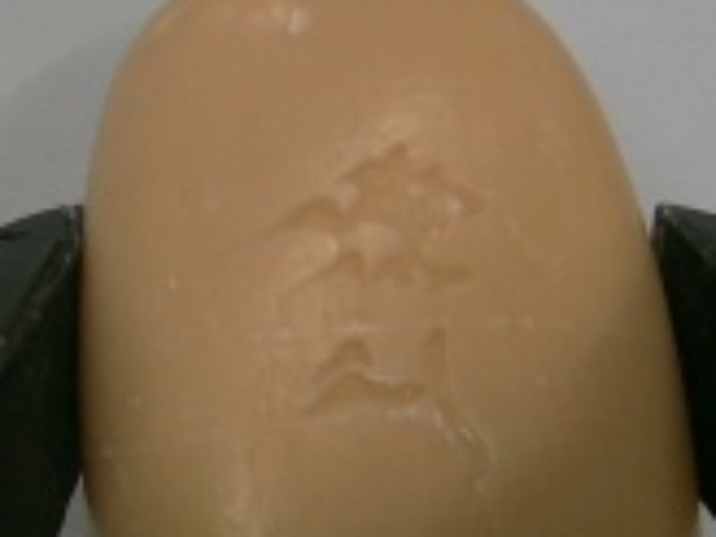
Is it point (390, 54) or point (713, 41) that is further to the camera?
point (713, 41)

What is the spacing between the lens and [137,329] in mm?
82

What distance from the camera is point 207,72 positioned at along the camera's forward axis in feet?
0.30

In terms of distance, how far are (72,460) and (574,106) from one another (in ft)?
0.20

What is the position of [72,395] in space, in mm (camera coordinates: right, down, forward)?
(-26, 12, 86)

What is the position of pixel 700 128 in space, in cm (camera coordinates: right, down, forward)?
(5.2, -2.1, 14.8)

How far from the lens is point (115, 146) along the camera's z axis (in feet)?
0.30

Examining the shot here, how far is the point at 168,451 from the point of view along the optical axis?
7.7 centimetres

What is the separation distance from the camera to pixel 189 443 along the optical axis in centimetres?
7.7

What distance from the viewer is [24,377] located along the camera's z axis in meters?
0.07

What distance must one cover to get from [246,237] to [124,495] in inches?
0.95

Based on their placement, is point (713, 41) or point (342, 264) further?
point (713, 41)

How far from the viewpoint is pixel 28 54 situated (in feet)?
0.46

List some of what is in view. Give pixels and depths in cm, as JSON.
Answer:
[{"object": "smooth oval peach-coloured soap bar", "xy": [386, 351], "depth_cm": 7.9}]

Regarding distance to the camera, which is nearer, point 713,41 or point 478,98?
point 478,98

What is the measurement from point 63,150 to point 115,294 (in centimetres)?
5.7

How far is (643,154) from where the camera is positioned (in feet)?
0.48

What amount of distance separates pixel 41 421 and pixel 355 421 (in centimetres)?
2.6
